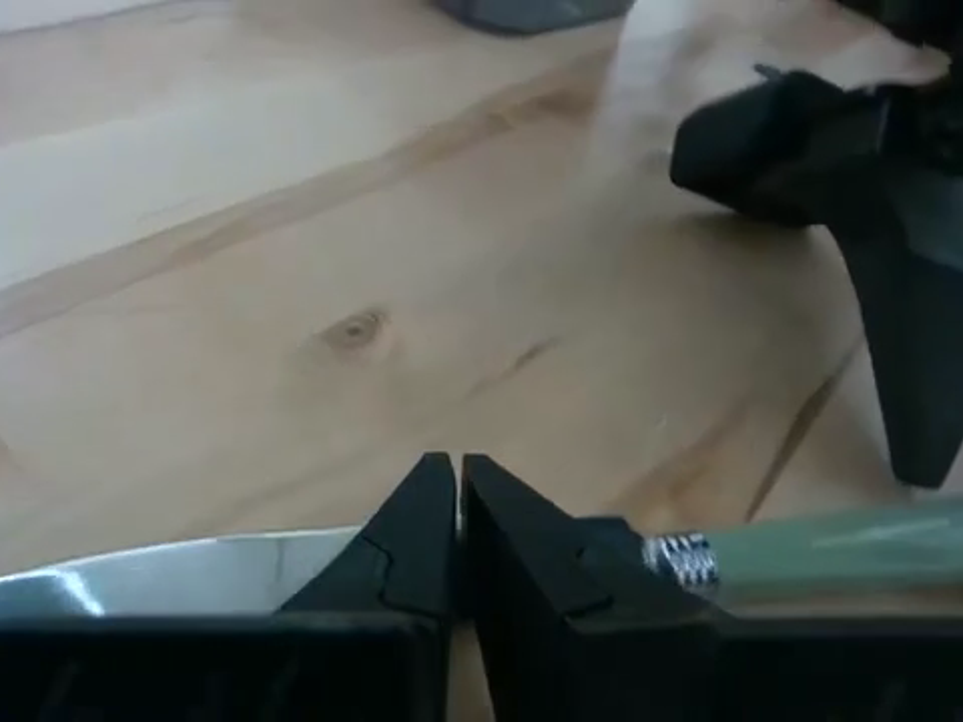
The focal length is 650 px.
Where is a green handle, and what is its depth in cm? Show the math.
Position in the image: (951, 540)
Edges: (870, 510), (879, 588)
Span in the image = sqrt((879 - 870)**2 + (588 - 510)**2) = 79 px
Physical span ~ 1.5 cm
Depth = focal length * physical span / span in the image = 650 * 1.5 / 79 = 12.3 cm
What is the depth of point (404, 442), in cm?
12.5
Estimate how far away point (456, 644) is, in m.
0.10
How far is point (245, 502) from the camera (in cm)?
10.9
